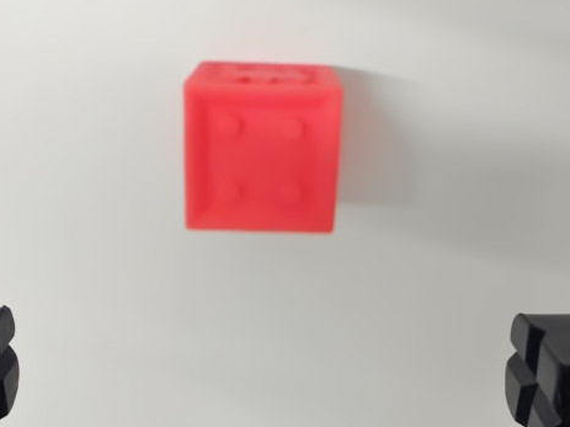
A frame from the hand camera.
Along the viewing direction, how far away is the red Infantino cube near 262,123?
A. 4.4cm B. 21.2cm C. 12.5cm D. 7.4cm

B

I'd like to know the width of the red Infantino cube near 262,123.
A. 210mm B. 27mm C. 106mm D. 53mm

D

